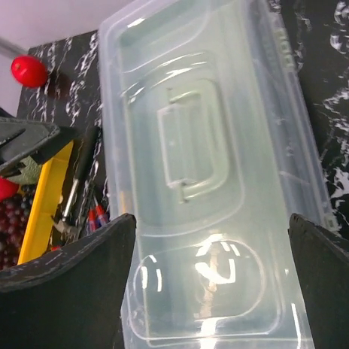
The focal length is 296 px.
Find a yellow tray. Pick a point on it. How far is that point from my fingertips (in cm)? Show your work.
Where the fingertips would meet: at (213, 222), depth: about 14.9 cm
Yellow tray: at (44, 203), depth: about 64.2 cm
Ahead = object depth - fingertip depth = 64.2 - 14.9 = 49.3 cm
Right of the fingertips: about -37.6 cm
Down from the fingertips: about 2.4 cm
Distance = sqrt(ahead^2 + right^2 + down^2) = sqrt(49.3^2 + (-37.6)^2 + 2.4^2) = 62.0 cm
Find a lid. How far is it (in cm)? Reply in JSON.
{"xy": [198, 188], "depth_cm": 27.1}
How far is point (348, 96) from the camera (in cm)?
42.7
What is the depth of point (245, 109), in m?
0.262
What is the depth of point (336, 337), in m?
0.092
